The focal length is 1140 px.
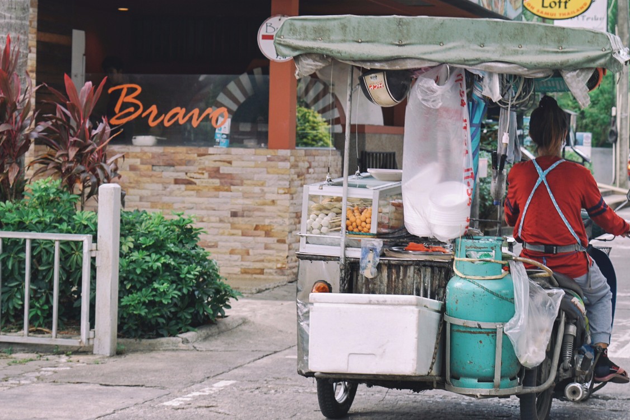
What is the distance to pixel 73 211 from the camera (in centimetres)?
930

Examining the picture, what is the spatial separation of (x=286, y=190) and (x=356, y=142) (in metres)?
1.61

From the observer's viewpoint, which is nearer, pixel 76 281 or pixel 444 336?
pixel 444 336

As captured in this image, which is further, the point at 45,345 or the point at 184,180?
the point at 184,180

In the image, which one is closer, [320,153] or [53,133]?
[53,133]

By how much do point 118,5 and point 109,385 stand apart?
9639 millimetres

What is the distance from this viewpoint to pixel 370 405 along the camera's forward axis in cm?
728

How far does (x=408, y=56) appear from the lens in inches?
242

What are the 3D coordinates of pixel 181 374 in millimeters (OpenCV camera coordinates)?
(-935, 1152, 8166)

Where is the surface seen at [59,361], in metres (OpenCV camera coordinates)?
(-1.85, 1.10, 8.50)

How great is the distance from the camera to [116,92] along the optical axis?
46.2 feet

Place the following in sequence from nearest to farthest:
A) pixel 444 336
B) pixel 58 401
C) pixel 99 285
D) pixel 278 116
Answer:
pixel 444 336 → pixel 58 401 → pixel 99 285 → pixel 278 116

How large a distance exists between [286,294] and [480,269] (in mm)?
6326

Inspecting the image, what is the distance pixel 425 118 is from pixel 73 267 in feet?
11.6

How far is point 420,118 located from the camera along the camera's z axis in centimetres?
651

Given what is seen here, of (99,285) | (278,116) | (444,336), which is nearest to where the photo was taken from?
(444,336)

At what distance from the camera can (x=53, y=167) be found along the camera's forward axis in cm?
953

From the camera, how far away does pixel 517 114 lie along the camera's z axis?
25.0 feet

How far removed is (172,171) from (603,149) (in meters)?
27.0

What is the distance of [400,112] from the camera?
17691 mm

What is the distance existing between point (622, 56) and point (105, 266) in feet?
13.8

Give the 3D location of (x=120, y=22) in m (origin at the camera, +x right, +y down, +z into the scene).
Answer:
(-2.91, -2.81, 17.12)

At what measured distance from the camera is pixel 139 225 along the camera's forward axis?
372 inches
